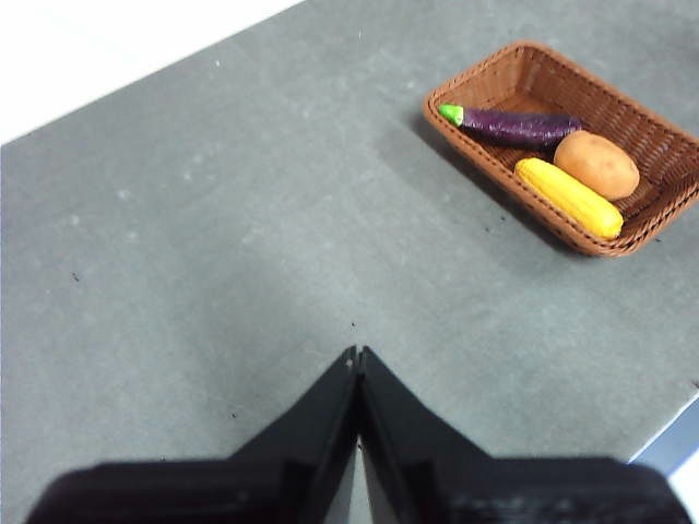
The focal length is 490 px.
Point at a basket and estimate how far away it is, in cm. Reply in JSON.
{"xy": [525, 79], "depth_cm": 65.7}
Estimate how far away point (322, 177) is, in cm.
62.6
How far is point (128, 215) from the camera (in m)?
0.618
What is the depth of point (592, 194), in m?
0.516
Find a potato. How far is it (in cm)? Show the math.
Position in the image: (585, 155)
Edge pixels: (563, 139), (634, 188)
Apparent size = sqrt((634 - 563)^2 + (188 - 139)^2) = 86 px
True size ≈ 9.1 cm
Distance from the camera = focal length * true size / apparent size = 490 * 9.1 / 86 = 51.8 cm
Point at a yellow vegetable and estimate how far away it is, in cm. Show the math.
Position in the image: (591, 210)
Edge pixels: (522, 159), (619, 232)
Apparent size = sqrt((619 - 522)^2 + (232 - 159)^2) = 121 px
True size ≈ 12.7 cm
Distance from the camera = focal length * true size / apparent size = 490 * 12.7 / 121 = 51.4 cm
